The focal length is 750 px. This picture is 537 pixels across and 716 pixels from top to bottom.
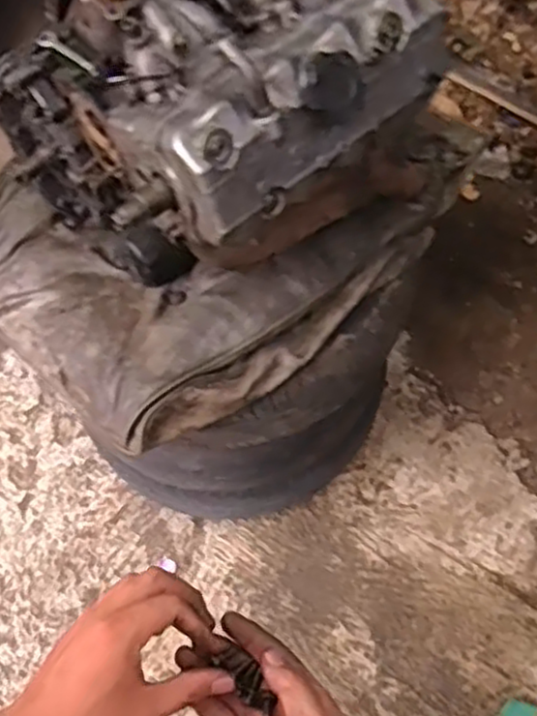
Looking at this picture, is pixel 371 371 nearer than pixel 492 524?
Yes

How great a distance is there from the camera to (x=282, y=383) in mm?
937

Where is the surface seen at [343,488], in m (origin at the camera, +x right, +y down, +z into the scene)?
(0.140, 0.246, 1.405)

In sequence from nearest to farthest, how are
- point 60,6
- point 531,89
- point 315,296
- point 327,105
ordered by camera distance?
point 327,105 < point 315,296 < point 60,6 < point 531,89

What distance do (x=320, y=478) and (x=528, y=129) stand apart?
87.4 cm

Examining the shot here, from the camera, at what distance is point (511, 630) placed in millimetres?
1282

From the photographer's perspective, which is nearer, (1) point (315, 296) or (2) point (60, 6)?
(1) point (315, 296)

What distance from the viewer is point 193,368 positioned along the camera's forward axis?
2.918ft

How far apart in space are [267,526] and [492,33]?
1.17 m

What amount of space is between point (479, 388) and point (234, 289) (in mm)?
721

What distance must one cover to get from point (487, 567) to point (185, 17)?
102.0 cm

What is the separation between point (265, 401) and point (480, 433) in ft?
2.08

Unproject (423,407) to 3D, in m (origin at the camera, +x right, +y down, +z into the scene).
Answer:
(0.297, 0.098, 1.457)

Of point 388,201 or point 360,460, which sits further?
point 360,460

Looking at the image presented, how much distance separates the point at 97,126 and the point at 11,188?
8.95 inches

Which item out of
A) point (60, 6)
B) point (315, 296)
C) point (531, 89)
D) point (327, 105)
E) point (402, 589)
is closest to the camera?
point (327, 105)

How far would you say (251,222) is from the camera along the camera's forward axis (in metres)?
0.74

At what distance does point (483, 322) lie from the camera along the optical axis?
148.6cm

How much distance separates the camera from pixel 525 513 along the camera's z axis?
4.474 feet

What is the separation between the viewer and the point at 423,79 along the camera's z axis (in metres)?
0.79

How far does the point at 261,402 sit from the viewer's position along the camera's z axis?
942mm

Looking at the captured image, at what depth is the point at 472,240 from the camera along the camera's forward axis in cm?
160.5

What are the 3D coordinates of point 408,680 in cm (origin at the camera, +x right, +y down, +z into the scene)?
(24.1, 55.3, 125.8)
